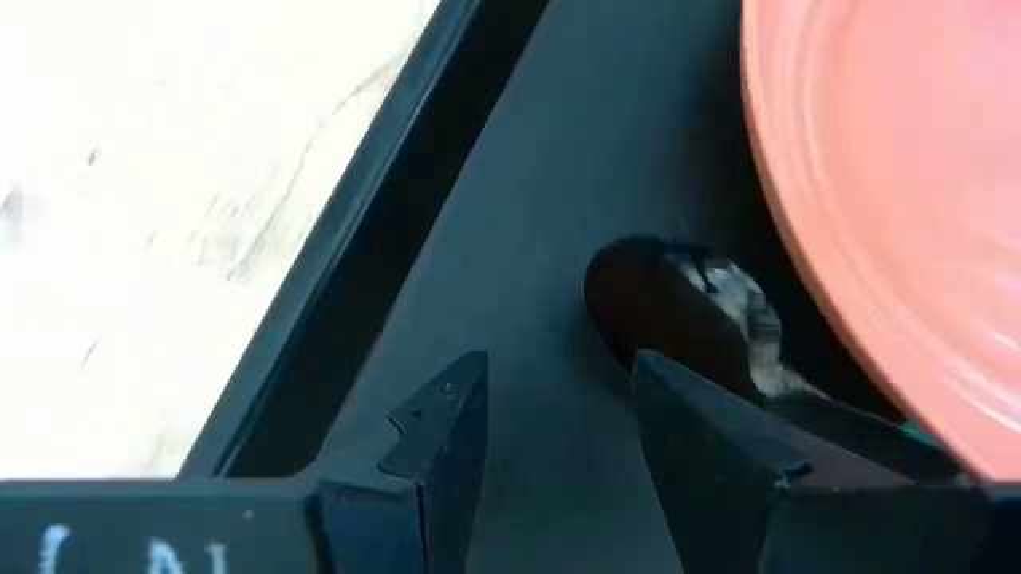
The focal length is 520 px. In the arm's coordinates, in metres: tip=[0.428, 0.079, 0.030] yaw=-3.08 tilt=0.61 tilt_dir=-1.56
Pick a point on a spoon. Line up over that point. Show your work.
Spoon: pixel (701, 311)
Where the gripper would land: (548, 393)
Offset right in the image ≈ 0.032 m
Offset up in the image ≈ 0.016 m
Image right, in the arm's axes = (cos(yaw), sin(yaw)) = (cos(-3.08), sin(-3.08)) = (-0.998, -0.062)
Image up, in the arm's axes = (-sin(yaw), cos(yaw)) = (0.062, -0.998)
Move = offset right · image right + offset up · image up = 0.032 · (-0.998, -0.062) + 0.016 · (0.062, -0.998) = (-0.031, -0.018) m
Target = tip + move = (0.428, 0.079) + (-0.031, -0.018) = (0.397, 0.061) m
Length of the move = √((-0.031)² + (-0.018)²) = 0.036 m
Lined up already (within 0.02 m)? 0.036 ≥ 0.02, so no
